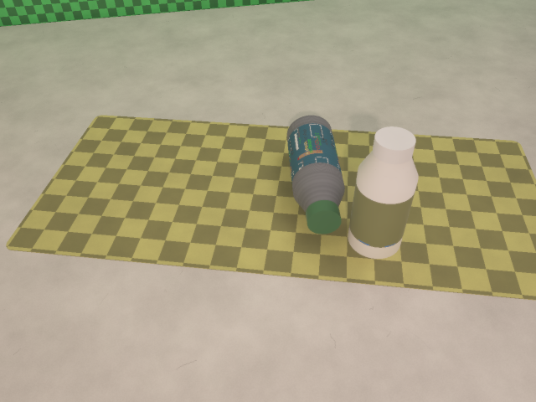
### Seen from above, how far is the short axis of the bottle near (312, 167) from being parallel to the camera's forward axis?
88 degrees

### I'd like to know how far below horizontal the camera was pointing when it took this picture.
44 degrees

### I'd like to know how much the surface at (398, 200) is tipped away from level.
90 degrees

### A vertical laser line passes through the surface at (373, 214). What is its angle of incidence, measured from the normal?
90 degrees

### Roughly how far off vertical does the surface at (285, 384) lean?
90 degrees

